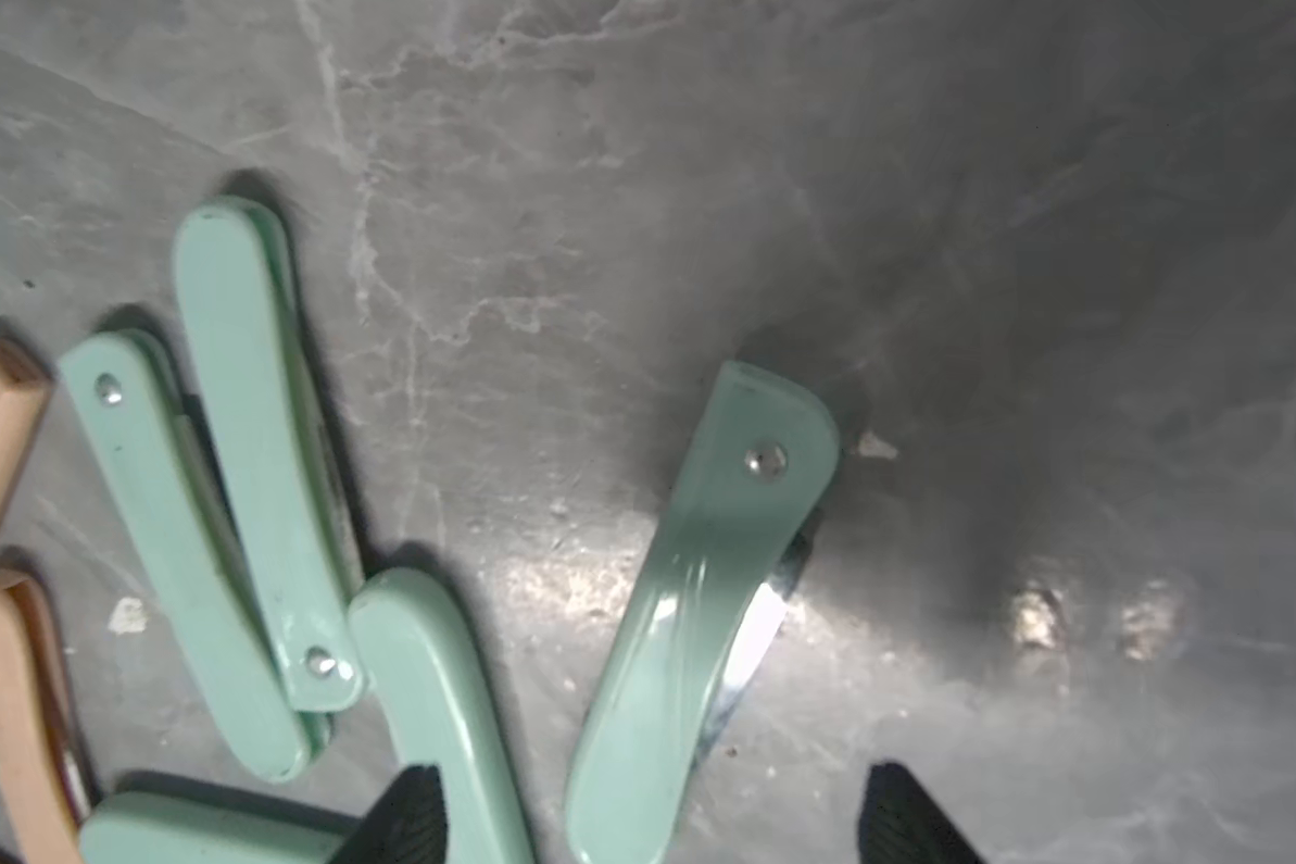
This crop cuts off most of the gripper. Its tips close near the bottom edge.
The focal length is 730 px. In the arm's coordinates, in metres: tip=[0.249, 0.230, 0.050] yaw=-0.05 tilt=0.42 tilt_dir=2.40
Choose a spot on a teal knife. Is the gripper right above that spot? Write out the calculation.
Teal knife: pixel (695, 613)
Spot straight below the gripper: (697, 666)
Offset right in the picture ≈ -0.001 m
Offset up in the picture ≈ 0.009 m
Picture right, in the arm's axes = (cos(yaw), sin(yaw)) = (cos(-0.05), sin(-0.05)) = (0.999, -0.050)
Picture up, in the arm's axes = (-sin(yaw), cos(yaw)) = (0.050, 0.999)
Move = offset right × picture right + offset up × picture up = -0.001 × (0.999, -0.050) + 0.009 × (0.050, 0.999) = (-0.001, 0.009) m
Goal = tip + move = (0.249, 0.230) + (-0.001, 0.009) = (0.248, 0.239) m
Distance to move = √((-0.001)² + 0.009²) = 0.009 m
Lined up (within 0.02 m)? 0.009 < 0.02, so yes
